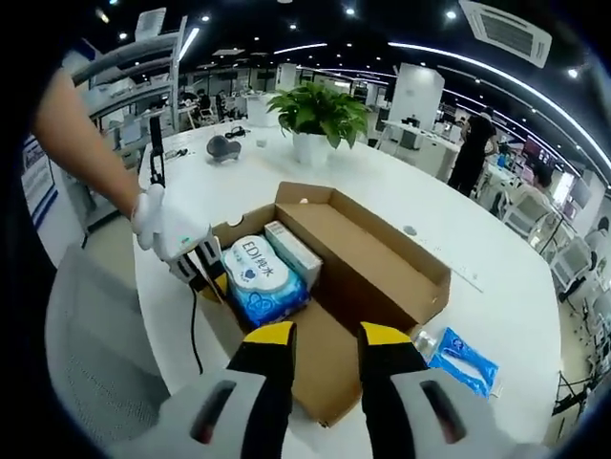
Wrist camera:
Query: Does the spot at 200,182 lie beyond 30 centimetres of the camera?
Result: Yes
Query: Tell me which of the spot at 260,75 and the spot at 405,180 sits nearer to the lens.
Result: The spot at 405,180
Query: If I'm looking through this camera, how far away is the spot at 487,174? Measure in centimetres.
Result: 205.9 centimetres
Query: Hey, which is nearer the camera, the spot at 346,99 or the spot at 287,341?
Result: The spot at 287,341
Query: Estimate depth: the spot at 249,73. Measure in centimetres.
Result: 448.2 centimetres
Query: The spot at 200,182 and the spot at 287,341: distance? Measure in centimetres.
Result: 62.5 centimetres
